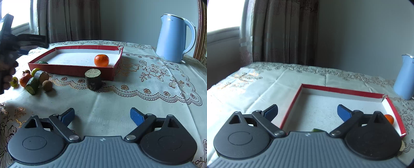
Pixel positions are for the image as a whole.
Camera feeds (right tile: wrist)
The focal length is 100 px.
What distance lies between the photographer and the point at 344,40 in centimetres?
100.0

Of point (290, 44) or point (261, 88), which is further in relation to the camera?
point (290, 44)

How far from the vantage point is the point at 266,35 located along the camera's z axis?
593mm

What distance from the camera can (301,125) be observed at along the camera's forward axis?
206 millimetres

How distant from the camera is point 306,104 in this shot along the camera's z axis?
27.4 cm

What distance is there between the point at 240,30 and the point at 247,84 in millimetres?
528

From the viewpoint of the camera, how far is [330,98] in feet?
0.988

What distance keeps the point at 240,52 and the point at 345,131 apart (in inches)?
32.17

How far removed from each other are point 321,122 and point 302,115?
0.171 feet

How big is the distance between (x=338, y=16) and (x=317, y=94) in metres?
1.079

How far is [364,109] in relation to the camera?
0.258 m

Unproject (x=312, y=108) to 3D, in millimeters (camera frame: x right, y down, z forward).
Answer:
(12, 72, 260)

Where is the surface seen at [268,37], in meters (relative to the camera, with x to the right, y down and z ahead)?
(-0.290, -0.323, 0.600)

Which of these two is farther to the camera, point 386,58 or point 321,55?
point 321,55

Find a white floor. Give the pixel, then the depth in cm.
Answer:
[320, 108], 26.1 cm

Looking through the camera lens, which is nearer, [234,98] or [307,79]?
[234,98]

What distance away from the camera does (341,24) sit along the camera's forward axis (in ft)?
3.091

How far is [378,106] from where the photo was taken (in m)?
0.264
